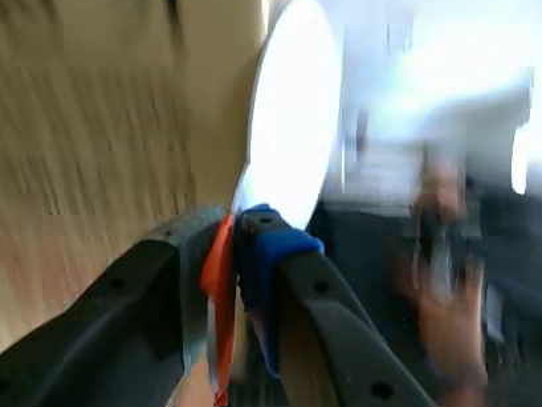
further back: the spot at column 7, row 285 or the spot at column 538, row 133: the spot at column 538, row 133
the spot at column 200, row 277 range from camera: 103 mm
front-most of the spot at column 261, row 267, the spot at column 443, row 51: the spot at column 261, row 267
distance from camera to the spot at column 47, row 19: 111 mm
